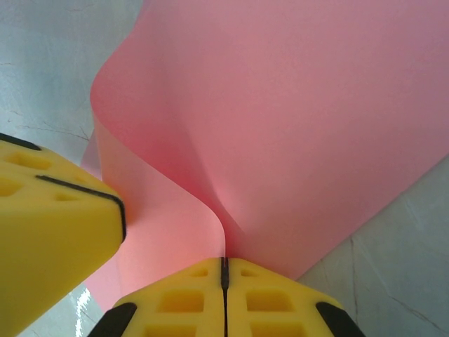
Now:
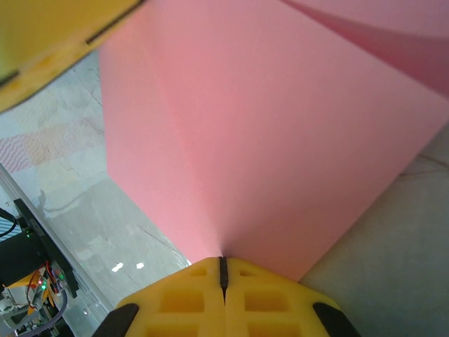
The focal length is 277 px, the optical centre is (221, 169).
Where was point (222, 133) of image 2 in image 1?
[170, 270]
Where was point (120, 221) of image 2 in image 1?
hidden
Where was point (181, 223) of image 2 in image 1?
hidden
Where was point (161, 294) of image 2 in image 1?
on the gripper
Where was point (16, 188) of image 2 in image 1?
out of view
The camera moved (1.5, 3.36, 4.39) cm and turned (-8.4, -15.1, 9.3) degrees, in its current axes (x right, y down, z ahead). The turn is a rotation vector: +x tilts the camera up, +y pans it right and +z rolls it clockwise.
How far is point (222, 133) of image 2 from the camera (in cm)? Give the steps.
Match in image 1: (170, 270)
Lens distortion: small
Without the rotation = (170, 270) rotated by (8.4, 15.1, -9.3) degrees = (257, 226)
Shift in y = 226 - 133 = 93 px
Pixels from centre = 226 - 169 = 57 px
Depth = (focal length * move down - pixels from centre * move ahead) / shift = (277 * 3.36 - 57 * 4.39) / 93 = (930.72 - 250.23) / 93 = 680.49 / 93 = 7.3 cm
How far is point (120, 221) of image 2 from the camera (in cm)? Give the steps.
Match in image 1: hidden, so can't triangulate
Depth: about 15.4 cm
